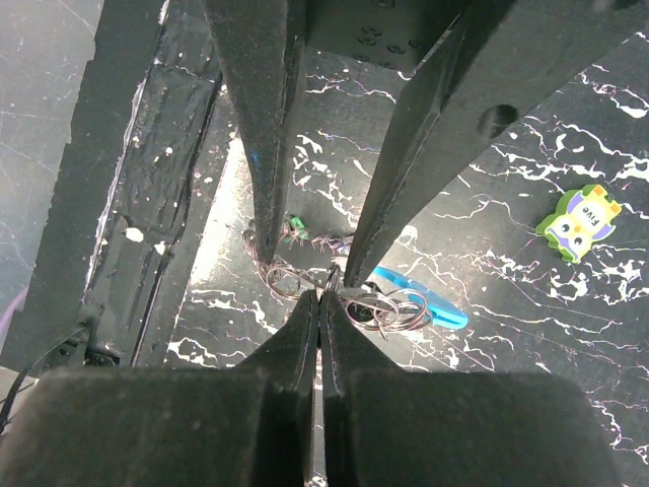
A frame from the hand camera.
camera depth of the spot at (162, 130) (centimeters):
39
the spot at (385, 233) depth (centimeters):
12
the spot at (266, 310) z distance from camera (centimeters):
41
